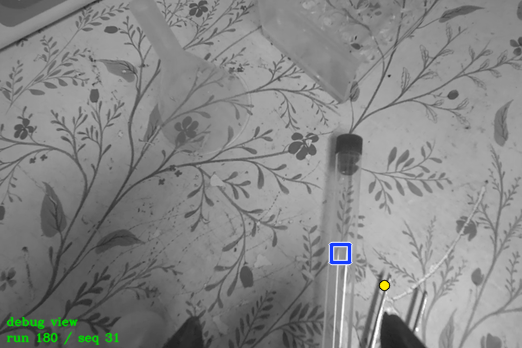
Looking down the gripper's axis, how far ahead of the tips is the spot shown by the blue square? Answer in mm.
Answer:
Still 56 mm.
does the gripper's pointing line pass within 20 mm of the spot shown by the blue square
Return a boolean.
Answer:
false
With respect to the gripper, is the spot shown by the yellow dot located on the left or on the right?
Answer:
I'd say right.
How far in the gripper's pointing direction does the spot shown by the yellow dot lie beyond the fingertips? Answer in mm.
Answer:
About 45 mm, forward only.
